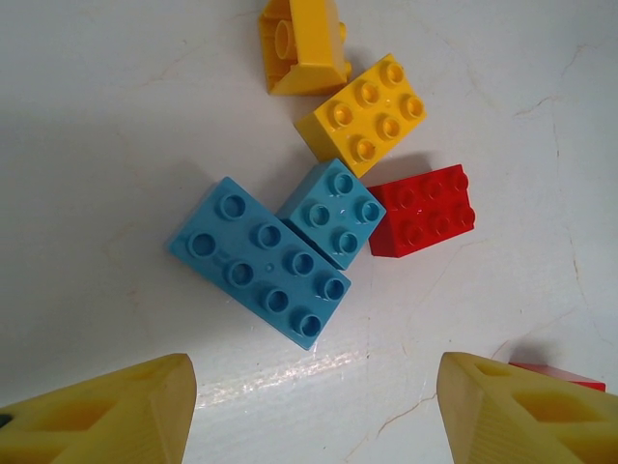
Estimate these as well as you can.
1. Suppose someone exchanges the positions of the larger blue brick @ 233,241 and the small blue brick @ 331,210; where would the larger blue brick @ 233,241 sit relative to the small blue brick @ 331,210 in the photo, right or left?
Right
2. Drawing a vertical line through the small blue brick @ 331,210, how many of the larger blue brick @ 233,241 and the small blue brick @ 331,210 lie strictly to its right in the picture: none or one?
None
